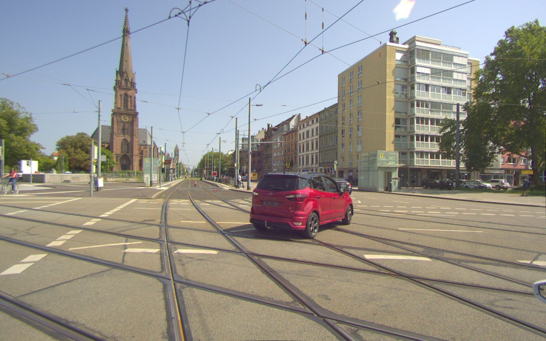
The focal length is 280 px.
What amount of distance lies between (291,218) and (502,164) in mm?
64621

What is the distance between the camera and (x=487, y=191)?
26215mm

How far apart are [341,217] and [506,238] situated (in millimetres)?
4063

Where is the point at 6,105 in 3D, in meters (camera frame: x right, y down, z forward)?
(-73.60, -17.68, 76.64)

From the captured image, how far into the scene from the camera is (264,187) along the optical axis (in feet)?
21.6

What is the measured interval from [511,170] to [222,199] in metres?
59.7

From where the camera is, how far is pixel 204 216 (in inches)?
402

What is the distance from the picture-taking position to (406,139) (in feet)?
155

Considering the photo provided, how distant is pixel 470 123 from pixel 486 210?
30808mm

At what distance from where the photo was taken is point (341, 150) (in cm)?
5861

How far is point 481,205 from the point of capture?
1441cm

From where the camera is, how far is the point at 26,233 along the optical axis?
7022 mm

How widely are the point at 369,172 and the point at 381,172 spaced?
4.04 ft

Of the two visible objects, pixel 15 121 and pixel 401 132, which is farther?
pixel 15 121

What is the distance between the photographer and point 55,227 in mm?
7822

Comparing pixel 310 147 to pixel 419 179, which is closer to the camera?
pixel 419 179

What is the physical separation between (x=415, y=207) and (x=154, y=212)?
11.5 meters

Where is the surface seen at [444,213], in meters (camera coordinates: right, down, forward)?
(6.91, 1.61, 11.41)

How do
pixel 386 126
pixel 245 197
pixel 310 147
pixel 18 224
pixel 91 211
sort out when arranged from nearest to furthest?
pixel 245 197
pixel 18 224
pixel 91 211
pixel 386 126
pixel 310 147

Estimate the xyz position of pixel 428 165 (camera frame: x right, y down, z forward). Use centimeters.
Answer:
(2674, -119, 4870)

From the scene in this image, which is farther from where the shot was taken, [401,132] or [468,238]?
[401,132]

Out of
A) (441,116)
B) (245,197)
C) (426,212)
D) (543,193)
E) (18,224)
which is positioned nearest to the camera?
(245,197)

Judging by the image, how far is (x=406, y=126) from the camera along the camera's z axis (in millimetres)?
47145
